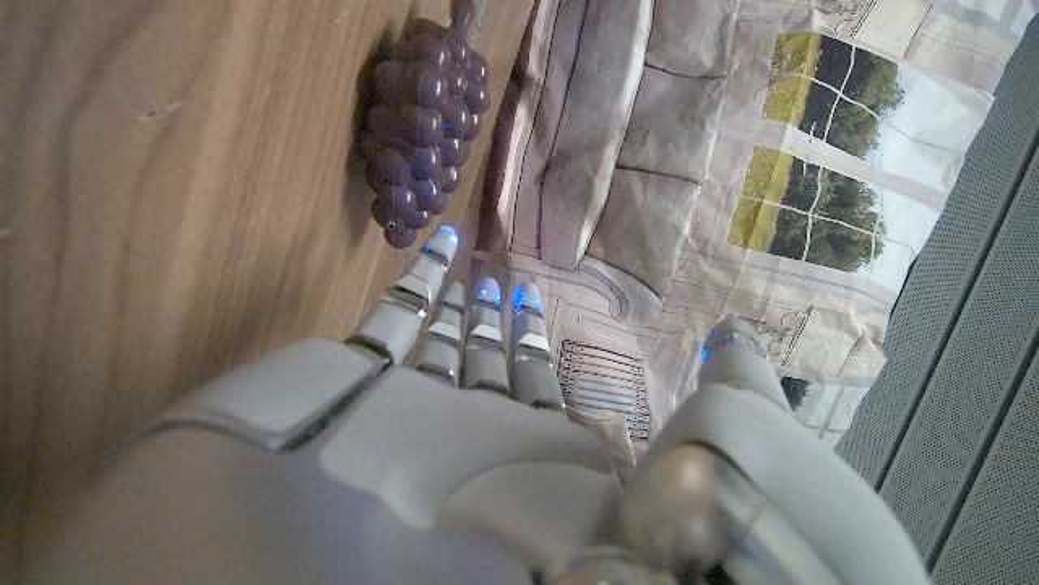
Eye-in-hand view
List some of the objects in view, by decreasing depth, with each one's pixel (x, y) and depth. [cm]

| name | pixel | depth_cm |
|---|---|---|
| printed fabric backdrop | [848, 129] | 60.7 |
| purple grape bunch | [432, 101] | 18.8 |

